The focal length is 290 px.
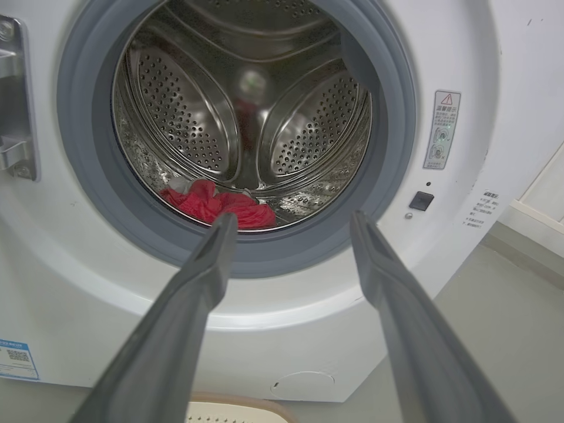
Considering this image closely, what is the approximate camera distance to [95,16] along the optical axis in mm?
221

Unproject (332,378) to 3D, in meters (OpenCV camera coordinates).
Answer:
(0.090, 0.297, 0.511)

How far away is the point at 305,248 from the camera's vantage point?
0.37 meters

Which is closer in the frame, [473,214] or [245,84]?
[473,214]

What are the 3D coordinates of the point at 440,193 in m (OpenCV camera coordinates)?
(0.185, -0.021, 0.325)

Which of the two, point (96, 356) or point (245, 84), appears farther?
point (245, 84)

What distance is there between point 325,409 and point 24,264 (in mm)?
568

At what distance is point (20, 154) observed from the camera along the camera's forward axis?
272 mm

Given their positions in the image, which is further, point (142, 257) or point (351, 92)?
point (351, 92)

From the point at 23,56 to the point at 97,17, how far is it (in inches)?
2.84

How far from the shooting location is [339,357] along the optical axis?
0.47 meters

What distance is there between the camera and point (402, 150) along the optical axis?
0.956 ft

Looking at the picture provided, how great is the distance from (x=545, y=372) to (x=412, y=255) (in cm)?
86.5

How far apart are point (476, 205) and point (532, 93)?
0.13m

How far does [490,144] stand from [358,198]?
149mm

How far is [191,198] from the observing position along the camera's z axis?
1.509ft

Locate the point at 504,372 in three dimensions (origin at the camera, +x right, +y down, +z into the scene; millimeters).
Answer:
(621, 452, 759)

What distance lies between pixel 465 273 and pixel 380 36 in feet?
3.82

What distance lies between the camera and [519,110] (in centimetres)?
25.5

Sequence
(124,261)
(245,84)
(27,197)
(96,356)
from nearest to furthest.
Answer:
(27,197) < (124,261) < (96,356) < (245,84)

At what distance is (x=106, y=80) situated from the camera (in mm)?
268

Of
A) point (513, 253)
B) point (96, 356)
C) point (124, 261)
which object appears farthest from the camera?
point (513, 253)

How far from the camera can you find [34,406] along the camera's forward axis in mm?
468
